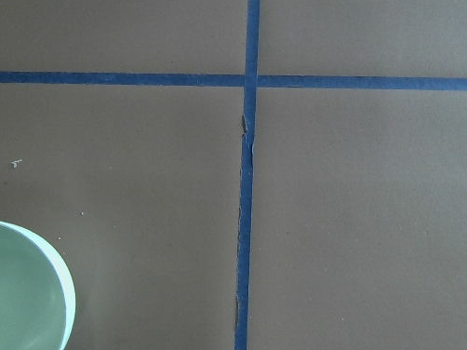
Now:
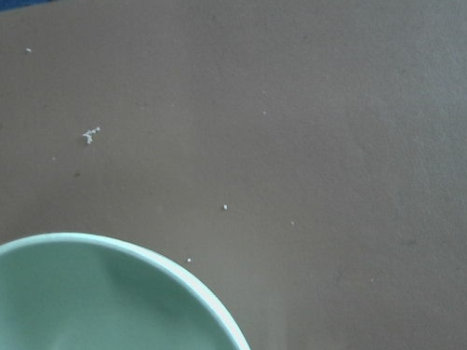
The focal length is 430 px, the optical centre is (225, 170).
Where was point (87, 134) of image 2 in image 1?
[14, 162]
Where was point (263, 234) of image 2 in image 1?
[99, 230]
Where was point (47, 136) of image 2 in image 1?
out of view
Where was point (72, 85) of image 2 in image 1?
[9, 133]
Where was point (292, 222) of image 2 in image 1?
[114, 226]
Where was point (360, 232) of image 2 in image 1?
[146, 235]
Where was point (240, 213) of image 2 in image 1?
[89, 217]
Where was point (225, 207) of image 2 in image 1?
[82, 213]
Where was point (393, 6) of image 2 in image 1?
[182, 124]
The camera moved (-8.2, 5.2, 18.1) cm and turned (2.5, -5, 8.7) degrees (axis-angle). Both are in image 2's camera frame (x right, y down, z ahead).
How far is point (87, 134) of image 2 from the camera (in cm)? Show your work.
Match in image 1: (14, 162)
Lens distortion: small
Without the rotation = (14, 162) rotated by (-2.5, 5, -8.7) degrees = (61, 209)
Shift in y = 209 − 134 = 75 px
Pixels from centre = 209 − 170 = 39 px
Depth = (focal length × move down − pixels from centre × move ahead) / shift = (430 × 5.2 − 39 × 18.1) / 75 = (2236 − 705.9) / 75 = 1530.1 / 75 = 20.4 cm
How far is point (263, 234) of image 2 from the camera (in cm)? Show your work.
Match in image 1: (99, 230)
Lens distortion: small
Without the rotation = (99, 230) rotated by (-2.5, 5, -8.7) degrees = (150, 263)
Shift in x = 150 − 263 = -113 px
Pixels from centre = 150 − 225 = -75 px
Depth = (focal length × move right − pixels from centre × move ahead) / shift = (430 × (-8.2) − (-75) × 18.1) / (-113) = (-3526 − (-1357.5)) / (-113) = -2168.5 / (-113) = 19.2 cm
